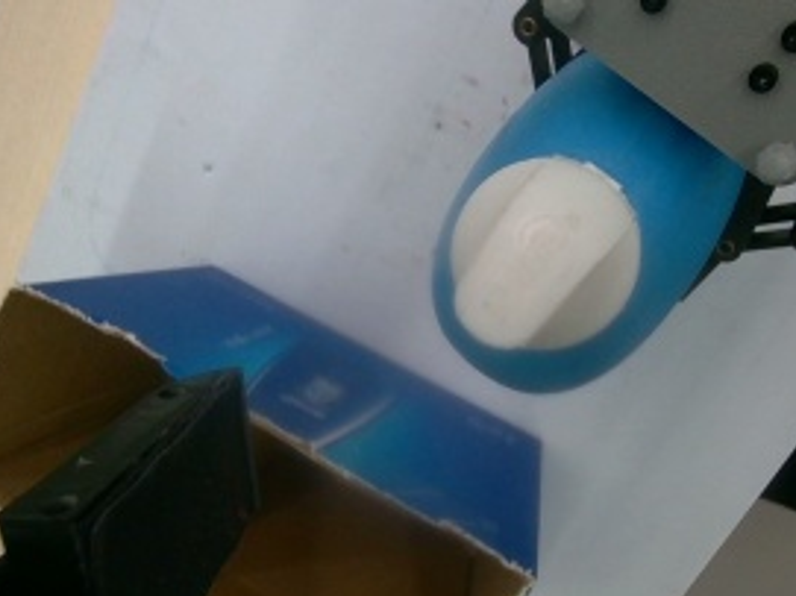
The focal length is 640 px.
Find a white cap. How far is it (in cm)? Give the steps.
Pixel: (547, 230)
Edges: (546, 160), (546, 347)
Apparent span = 347 − 160 = 187 px
Actual span ≈ 3.1 cm
Depth = focal length × actual span ÷ apparent span = 640 × 3.1 ÷ 187 = 10.6 cm
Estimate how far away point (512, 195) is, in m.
0.11
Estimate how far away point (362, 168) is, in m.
0.40
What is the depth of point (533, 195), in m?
0.10
